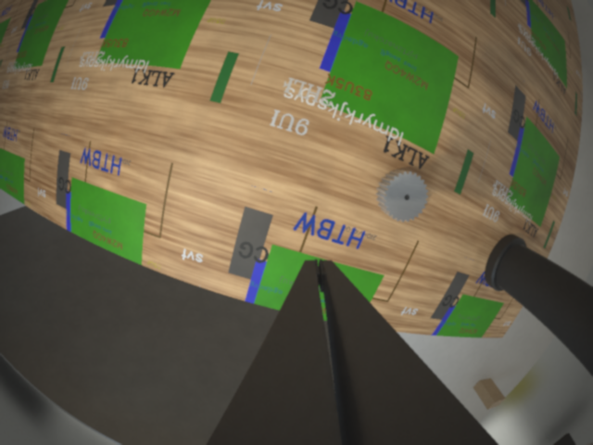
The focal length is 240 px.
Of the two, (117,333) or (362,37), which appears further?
(117,333)

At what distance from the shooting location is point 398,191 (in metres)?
0.22

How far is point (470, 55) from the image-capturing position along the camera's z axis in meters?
0.19

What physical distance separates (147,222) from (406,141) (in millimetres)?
296

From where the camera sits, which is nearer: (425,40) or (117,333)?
(425,40)

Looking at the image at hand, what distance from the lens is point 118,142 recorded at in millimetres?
210

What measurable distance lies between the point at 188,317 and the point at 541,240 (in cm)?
86.3

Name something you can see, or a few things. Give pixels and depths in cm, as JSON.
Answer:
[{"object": "gear", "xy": [397, 197], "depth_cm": 21.8}]

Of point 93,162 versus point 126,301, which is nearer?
point 93,162

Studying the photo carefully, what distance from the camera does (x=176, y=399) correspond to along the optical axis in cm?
36.4

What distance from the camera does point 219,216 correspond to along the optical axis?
0.24 metres

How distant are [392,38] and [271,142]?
0.579 feet

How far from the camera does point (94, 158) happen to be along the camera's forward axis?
21.2 cm

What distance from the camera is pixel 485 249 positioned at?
0.875ft

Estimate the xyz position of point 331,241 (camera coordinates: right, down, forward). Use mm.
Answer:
(37, 20, 252)

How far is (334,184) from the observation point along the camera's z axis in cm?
23.5

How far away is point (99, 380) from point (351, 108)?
2.130ft

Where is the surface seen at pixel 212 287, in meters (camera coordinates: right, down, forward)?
(-0.098, 0.077, 0.264)
